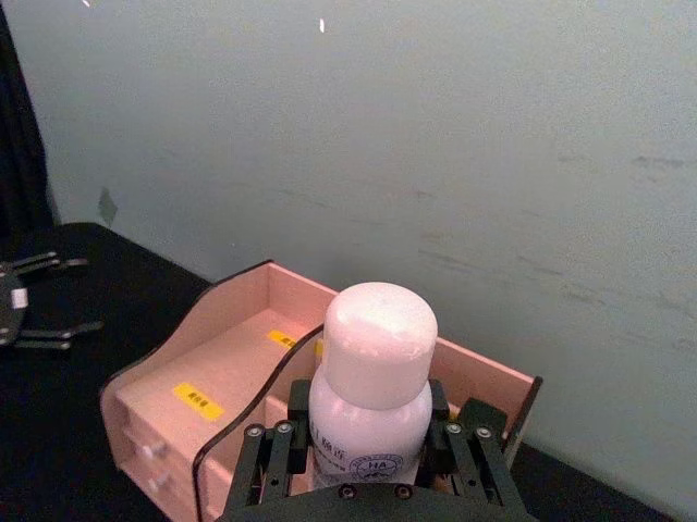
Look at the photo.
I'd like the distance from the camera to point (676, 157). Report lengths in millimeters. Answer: About 298 mm.
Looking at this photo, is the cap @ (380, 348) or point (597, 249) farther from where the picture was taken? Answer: Point (597, 249).
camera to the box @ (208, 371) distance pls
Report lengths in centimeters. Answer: About 36.9 cm.
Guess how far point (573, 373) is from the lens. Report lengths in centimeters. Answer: About 39.3 cm.
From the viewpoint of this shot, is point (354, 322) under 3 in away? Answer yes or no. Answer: No.
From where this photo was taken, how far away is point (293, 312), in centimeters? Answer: About 44.3 cm.
